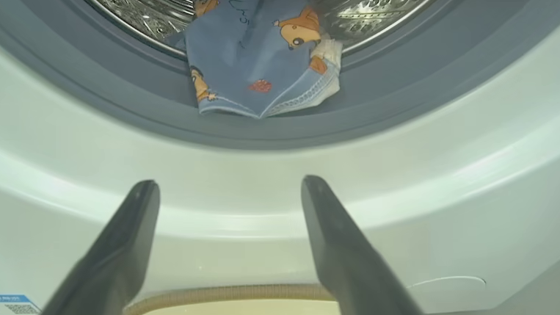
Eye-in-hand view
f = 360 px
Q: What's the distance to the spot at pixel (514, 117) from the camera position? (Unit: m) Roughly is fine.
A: I'd estimate 0.22 m.
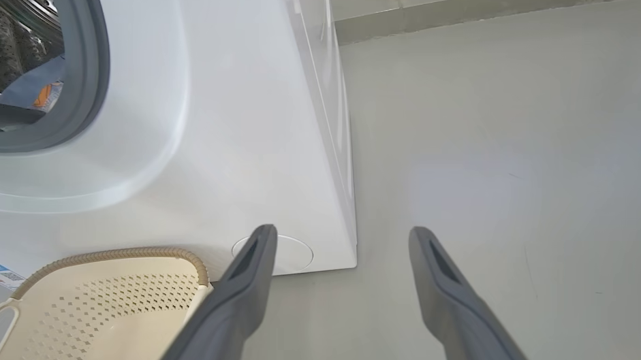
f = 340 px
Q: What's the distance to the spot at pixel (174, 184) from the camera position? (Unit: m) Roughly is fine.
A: I'd estimate 0.32 m.
